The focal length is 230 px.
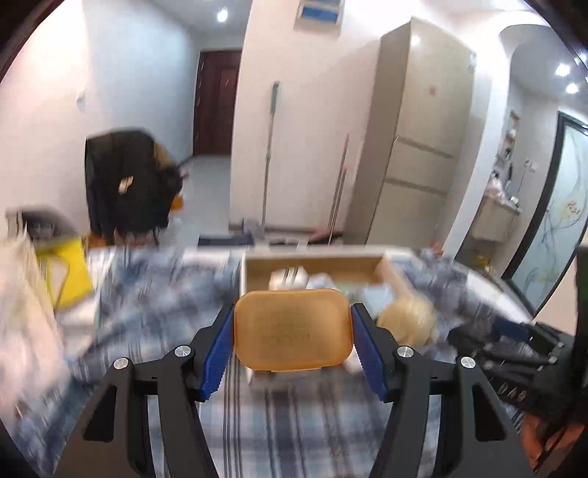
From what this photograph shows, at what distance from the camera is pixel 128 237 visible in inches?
56.84

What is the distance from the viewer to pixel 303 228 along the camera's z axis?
184.9 centimetres

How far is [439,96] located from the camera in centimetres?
85.8

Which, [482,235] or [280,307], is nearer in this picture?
[280,307]

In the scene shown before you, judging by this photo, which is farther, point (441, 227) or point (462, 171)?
point (441, 227)

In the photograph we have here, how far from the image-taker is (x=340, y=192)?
143.9 cm

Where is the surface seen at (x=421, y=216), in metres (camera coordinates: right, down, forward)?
(0.841, -0.212, 1.309)

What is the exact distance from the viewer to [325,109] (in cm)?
133.3

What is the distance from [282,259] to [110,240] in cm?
153.0

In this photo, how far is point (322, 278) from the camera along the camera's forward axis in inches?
12.62

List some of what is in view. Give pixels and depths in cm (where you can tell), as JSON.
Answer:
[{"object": "fridge", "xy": [423, 140], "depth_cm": 102.5}, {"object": "open cardboard box", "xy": [312, 263], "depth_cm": 34.8}, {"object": "yellow bag", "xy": [70, 272]}, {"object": "orange plastic box", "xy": [292, 329], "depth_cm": 10.2}]

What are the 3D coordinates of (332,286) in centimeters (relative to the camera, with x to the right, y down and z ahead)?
(5.4, 5.3, 31.2)

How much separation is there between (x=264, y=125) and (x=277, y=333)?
1561 millimetres

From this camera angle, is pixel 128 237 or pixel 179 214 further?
pixel 179 214

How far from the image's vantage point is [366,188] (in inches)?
56.71

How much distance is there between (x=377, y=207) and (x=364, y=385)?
1.20m

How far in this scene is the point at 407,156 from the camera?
3.564 feet

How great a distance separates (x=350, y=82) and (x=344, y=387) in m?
1.68
